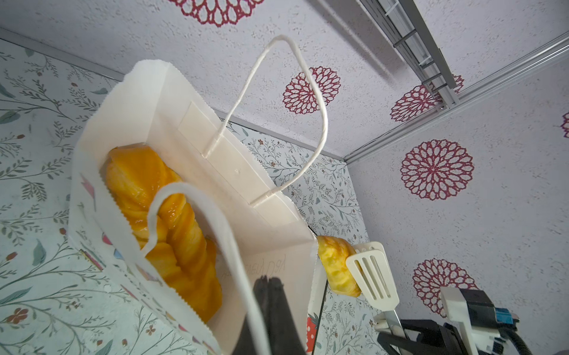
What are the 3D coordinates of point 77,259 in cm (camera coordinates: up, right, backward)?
(-11.3, -27.4, -28.6)

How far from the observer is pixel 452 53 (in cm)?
53.2

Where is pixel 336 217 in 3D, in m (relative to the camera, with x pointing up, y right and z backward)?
(-0.142, 0.246, -0.719)

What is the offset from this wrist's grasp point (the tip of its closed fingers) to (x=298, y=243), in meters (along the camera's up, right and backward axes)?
(-0.016, 0.033, -0.116)

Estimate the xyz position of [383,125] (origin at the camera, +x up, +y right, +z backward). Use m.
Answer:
(0.186, 0.453, -0.781)

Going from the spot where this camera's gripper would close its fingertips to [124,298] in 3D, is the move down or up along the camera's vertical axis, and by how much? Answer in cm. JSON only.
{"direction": "down", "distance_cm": 12.3}

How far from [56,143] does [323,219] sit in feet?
2.17

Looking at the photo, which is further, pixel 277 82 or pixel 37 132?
pixel 277 82

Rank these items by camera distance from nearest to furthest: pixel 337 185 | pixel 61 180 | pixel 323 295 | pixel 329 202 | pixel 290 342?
pixel 290 342
pixel 61 180
pixel 323 295
pixel 329 202
pixel 337 185

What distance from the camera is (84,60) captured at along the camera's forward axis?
0.40m

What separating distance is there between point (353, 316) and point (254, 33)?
0.75 m

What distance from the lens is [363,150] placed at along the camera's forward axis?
2.939ft

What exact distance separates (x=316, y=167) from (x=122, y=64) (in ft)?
2.08

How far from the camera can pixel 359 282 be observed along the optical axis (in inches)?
11.83

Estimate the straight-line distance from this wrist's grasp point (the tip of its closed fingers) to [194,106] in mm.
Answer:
161

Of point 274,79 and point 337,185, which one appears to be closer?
point 274,79

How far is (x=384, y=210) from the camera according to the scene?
32.77 inches

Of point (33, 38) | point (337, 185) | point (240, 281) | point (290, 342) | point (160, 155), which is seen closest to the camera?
point (290, 342)

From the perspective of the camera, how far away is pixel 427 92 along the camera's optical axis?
2.121 feet

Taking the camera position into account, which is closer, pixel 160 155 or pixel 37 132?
pixel 160 155

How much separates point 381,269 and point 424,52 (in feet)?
1.56

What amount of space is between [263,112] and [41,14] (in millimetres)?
474

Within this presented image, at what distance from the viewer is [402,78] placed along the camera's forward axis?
1.905ft

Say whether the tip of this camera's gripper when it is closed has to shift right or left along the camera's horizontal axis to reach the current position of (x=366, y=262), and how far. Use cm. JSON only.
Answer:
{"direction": "right", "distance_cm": 14.8}

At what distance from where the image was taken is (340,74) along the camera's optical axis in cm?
53.8

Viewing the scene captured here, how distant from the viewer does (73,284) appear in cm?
27.5

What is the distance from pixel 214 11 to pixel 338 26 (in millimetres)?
257
